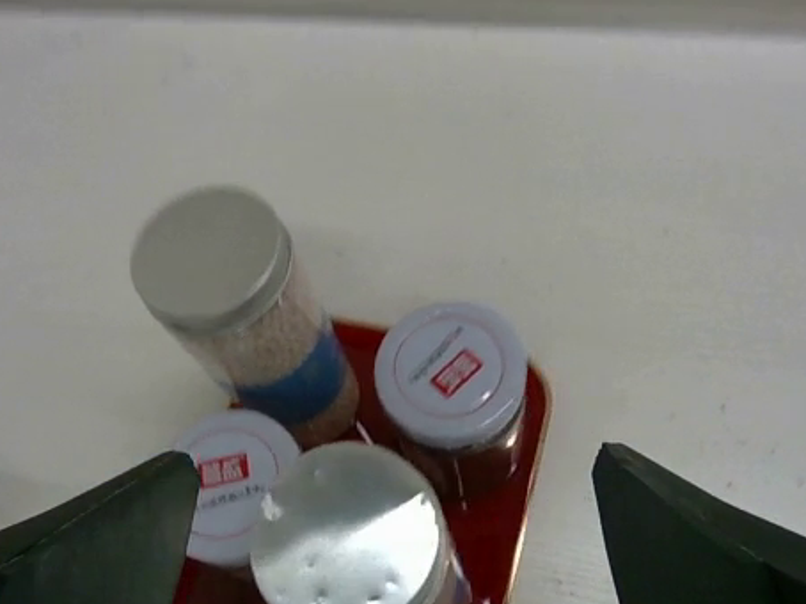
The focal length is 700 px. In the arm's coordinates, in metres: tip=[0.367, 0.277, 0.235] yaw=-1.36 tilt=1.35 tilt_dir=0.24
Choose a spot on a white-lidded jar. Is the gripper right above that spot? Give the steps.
White-lidded jar: pixel (355, 567)
Where the gripper would land: (434, 547)
Offset right in the picture ~ -0.024 m
Offset up in the picture ~ -0.006 m
Picture right, in the arm's axes = (cos(yaw), sin(yaw)) = (cos(-1.36), sin(-1.36)) = (0.209, -0.978)
Picture up, in the arm's axes = (-sin(yaw), cos(yaw)) = (0.978, 0.209)
Move = offset right * picture right + offset up * picture up = -0.024 * (0.209, -0.978) + (-0.006) * (0.978, 0.209) = (-0.011, 0.022) m
Goal = tip + move = (0.367, 0.277) + (-0.011, 0.022) = (0.356, 0.299) m
Distance to move = sqrt((-0.011)**2 + 0.022**2) = 0.025 m
Lined up (within 0.02 m)? 0.025 >= 0.02, so no
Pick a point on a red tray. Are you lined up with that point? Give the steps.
Red tray: pixel (487, 526)
Where the gripper would land: (434, 547)
Offset right in the picture ~ 0.012 m
Offset up in the picture ~ 0.039 m
Picture right, in the arm's axes = (cos(yaw), sin(yaw)) = (cos(-1.36), sin(-1.36)) = (0.209, -0.978)
Picture up, in the arm's axes = (-sin(yaw), cos(yaw)) = (0.978, 0.209)
Move = offset right * picture right + offset up * picture up = 0.012 * (0.209, -0.978) + 0.039 * (0.978, 0.209) = (0.041, -0.004) m
Goal = tip + move = (0.367, 0.277) + (0.041, -0.004) = (0.408, 0.273) m
Distance to move = sqrt(0.041**2 + (-0.004)**2) = 0.041 m
Lined up (within 0.02 m)? 0.041 >= 0.02, so no
